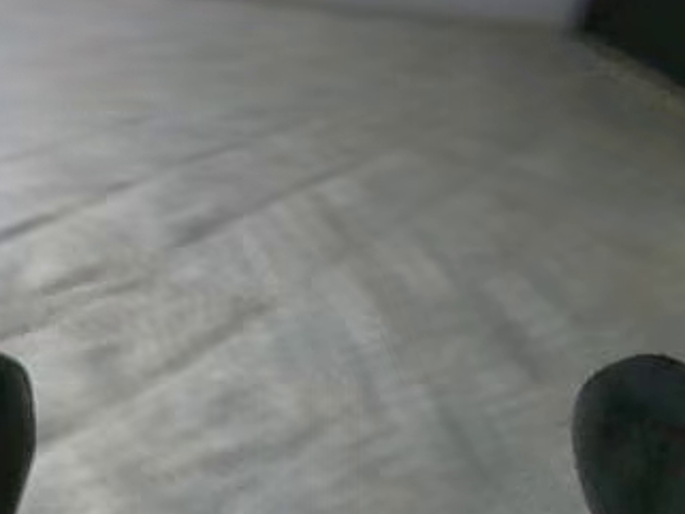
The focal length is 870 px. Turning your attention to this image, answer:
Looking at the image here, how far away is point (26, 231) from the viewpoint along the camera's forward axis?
61.6cm

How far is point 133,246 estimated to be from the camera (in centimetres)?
62.7

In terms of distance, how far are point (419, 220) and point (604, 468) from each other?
27.05 inches

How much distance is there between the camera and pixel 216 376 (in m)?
0.512

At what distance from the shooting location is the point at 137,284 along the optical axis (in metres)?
0.583

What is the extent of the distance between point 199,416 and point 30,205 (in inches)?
10.58

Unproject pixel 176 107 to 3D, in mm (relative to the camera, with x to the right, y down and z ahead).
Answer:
(-170, -150, 893)

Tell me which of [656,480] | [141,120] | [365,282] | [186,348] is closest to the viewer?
[656,480]

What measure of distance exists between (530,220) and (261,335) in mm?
363

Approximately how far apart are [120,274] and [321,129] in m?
0.383

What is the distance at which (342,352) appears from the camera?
22.13 inches

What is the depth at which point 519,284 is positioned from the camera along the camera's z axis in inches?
27.94

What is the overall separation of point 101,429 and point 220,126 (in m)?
0.479

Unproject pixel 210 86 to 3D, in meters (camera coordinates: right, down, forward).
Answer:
(-0.145, -0.184, 0.961)

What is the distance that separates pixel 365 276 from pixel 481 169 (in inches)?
11.81

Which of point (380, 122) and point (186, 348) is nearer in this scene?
point (186, 348)

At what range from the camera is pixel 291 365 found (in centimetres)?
53.8

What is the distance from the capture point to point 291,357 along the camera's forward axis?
21.55 inches

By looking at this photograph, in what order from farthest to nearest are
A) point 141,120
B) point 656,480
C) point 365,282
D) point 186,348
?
point 141,120 → point 365,282 → point 186,348 → point 656,480

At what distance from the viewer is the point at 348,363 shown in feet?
1.817

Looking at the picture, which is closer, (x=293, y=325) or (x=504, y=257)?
(x=293, y=325)

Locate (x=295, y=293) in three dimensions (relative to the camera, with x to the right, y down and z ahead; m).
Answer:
(-0.034, 0.027, 0.616)
